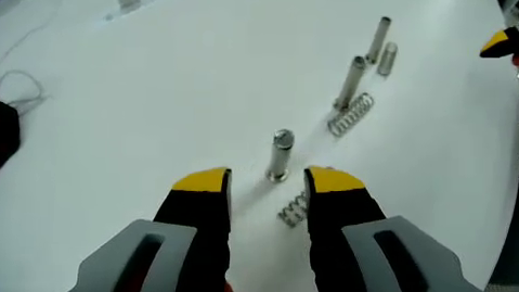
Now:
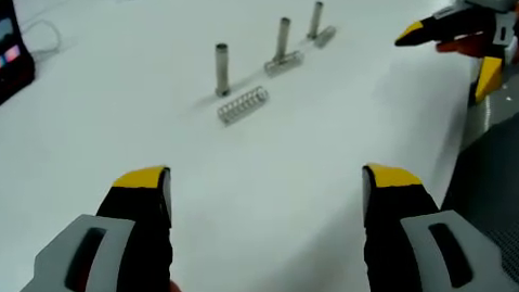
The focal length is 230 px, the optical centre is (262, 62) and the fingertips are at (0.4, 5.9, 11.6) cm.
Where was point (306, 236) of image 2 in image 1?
out of view
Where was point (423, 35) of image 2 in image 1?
[505, 47]
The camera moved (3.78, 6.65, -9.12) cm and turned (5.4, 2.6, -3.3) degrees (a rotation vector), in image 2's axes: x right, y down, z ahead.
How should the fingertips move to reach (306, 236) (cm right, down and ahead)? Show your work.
In image 1: out of view, so can't triangulate
Depth by eye ≈ 13.0 cm
Right of the camera ≈ 3.2 cm
Down from the camera ≈ 12.6 cm
From the fingertips = (right, down, depth) − fingertips = (3.2, 12.6, 13.0) − (0.4, 5.9, 11.6) = (2.8, 6.7, 1.4) cm
Is that point where the fingertips would close? no
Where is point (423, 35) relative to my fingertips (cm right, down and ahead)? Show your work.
In image 1: (505, 47)
Lens distortion: too large to triangulate
Depth by eye ≈ 24.3 cm
Right of the camera ≈ 20.7 cm
Down from the camera ≈ -3.5 cm
From the fingertips = (right, down, depth) − fingertips = (20.7, -3.5, 24.3) − (0.4, 5.9, 11.6) = (20.3, -9.4, 12.7) cm
Is that point where the fingertips would close? no
